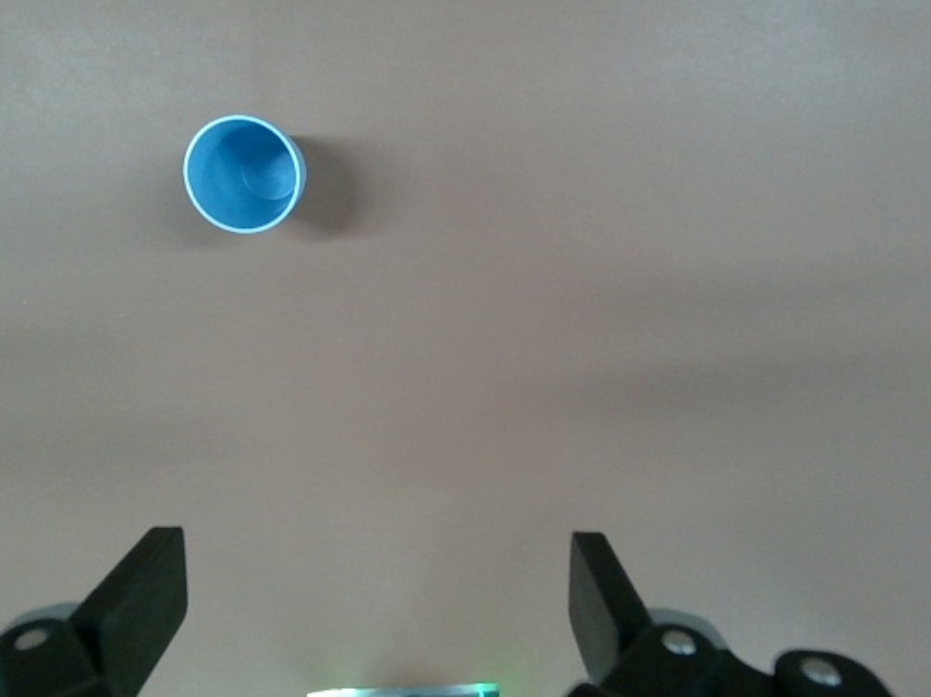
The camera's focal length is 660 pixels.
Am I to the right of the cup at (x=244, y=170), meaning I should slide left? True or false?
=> true
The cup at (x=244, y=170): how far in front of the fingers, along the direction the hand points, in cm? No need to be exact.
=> 39
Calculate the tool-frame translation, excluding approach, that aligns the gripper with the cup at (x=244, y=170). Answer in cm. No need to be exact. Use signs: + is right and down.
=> (-14, -13)
